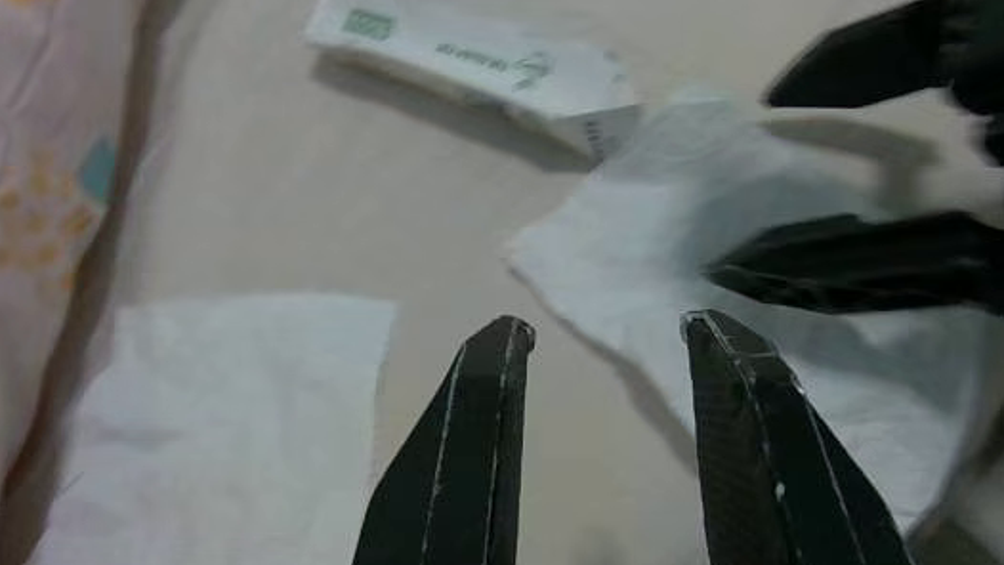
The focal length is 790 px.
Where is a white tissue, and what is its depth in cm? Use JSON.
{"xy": [218, 472], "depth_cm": 24.8}
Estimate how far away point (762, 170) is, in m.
0.266
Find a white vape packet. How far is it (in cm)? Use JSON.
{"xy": [565, 90], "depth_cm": 27.9}
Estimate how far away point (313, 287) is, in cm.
28.3
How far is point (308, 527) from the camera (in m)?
0.233
